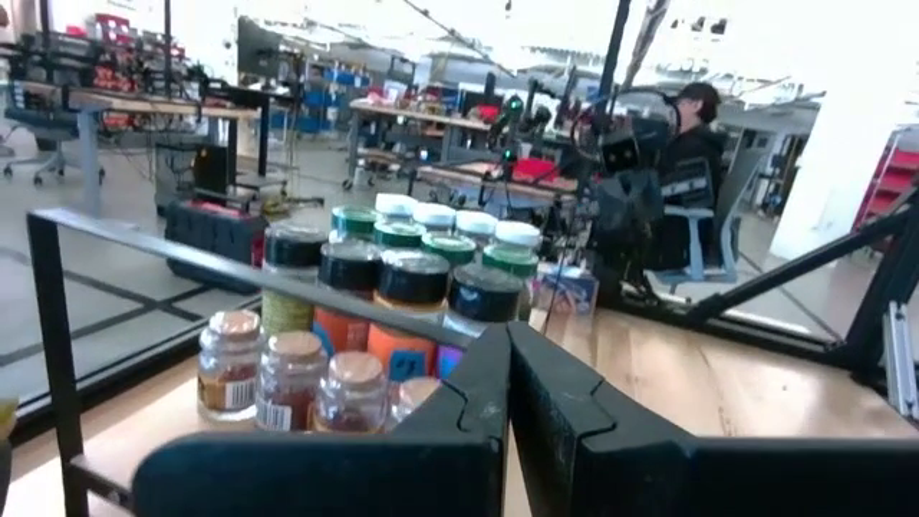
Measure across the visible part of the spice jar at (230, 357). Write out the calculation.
Real size: about 6.4 cm
Endpoints: (226, 419), (234, 311)
Size in pixels = sqrt((234 - 226)^2 + (419 - 311)^2) = 108 px
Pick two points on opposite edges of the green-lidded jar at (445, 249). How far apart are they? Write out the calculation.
Real size: about 4.0 cm
Endpoints: (423, 246), (474, 253)
Size in pixels = sqrt((474 - 423)^2 + (253 - 246)^2) = 51 px
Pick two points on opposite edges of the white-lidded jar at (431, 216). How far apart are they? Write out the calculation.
Real size: about 4.4 cm
Endpoints: (413, 212), (454, 222)
Size in pixels = sqrt((454 - 413)^2 + (222 - 212)^2) = 42 px
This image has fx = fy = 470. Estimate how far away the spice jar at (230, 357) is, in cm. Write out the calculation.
Depth = focal length * real size / size in pixels = 470 * 6.4 / 108 = 27.9 cm
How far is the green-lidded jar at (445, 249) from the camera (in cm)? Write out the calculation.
Depth = focal length * real size / size in pixels = 470 * 4.0 / 51 = 36.9 cm
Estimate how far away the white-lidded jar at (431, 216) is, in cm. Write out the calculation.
Depth = focal length * real size / size in pixels = 470 * 4.4 / 42 = 49.2 cm
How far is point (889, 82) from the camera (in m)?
4.123
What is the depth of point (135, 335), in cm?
187.0
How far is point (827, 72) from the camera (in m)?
4.209
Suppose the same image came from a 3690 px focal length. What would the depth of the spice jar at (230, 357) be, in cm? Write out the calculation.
Depth = focal length * real size / size in pixels = 3690 * 6.4 / 108 = 218.7 cm
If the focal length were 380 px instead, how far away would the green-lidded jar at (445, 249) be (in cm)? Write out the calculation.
Depth = focal length * real size / size in pixels = 380 * 4.0 / 51 = 29.8 cm
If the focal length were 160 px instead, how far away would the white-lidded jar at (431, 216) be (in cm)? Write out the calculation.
Depth = focal length * real size / size in pixels = 160 * 4.4 / 42 = 16.8 cm
